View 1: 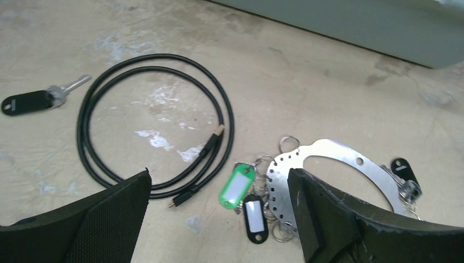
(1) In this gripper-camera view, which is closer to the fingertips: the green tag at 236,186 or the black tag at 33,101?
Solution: green tag
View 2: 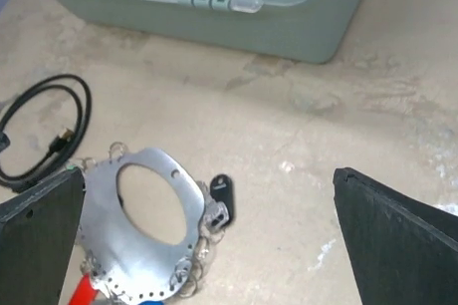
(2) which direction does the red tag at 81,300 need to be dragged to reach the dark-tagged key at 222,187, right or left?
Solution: right
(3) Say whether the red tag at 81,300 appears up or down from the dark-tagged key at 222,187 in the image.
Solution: down
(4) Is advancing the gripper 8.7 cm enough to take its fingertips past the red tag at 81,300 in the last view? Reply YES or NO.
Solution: YES
